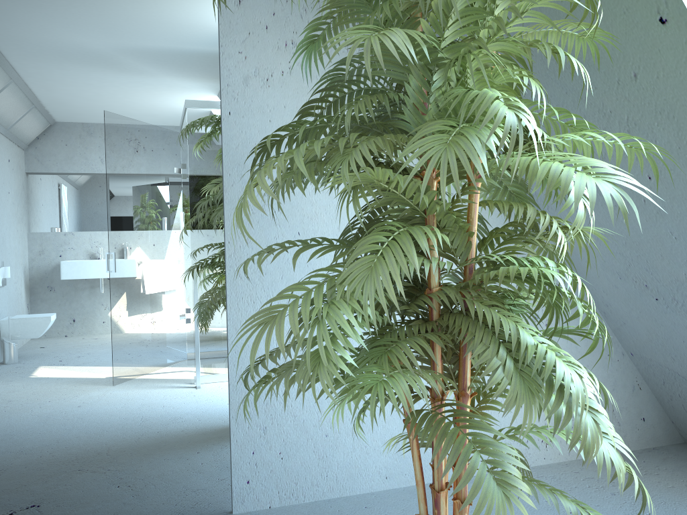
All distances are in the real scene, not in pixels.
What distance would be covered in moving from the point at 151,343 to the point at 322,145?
52.3 inches

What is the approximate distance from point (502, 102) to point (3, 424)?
6.48 feet

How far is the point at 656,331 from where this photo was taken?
2536 mm

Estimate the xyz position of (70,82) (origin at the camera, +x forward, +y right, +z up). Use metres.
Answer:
(2.11, -0.97, 0.62)

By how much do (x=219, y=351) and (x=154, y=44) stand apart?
1.17 m

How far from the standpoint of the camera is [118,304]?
2.17 metres

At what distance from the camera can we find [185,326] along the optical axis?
2244 millimetres

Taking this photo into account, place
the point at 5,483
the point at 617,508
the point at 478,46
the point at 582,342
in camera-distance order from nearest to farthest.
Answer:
the point at 478,46, the point at 5,483, the point at 617,508, the point at 582,342

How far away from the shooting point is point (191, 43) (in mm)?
2231

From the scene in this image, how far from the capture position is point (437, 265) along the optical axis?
131cm

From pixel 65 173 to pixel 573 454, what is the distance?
248 centimetres

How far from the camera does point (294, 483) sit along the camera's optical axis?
7.76ft

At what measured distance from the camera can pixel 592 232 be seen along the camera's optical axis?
1497mm

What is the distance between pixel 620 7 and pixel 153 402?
2006 millimetres

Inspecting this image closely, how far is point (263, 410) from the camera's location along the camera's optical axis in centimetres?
232

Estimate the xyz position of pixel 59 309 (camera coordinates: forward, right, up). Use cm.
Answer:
(211, -101, -18)

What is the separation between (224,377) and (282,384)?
8.9 inches

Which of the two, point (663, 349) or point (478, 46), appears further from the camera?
point (663, 349)

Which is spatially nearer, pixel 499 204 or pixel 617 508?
pixel 499 204

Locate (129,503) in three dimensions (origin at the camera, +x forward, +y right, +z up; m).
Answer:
(2.20, -0.79, -0.91)

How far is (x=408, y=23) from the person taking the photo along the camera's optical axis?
127cm

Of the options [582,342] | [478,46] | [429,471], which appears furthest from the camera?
[582,342]

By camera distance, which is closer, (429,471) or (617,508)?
(617,508)
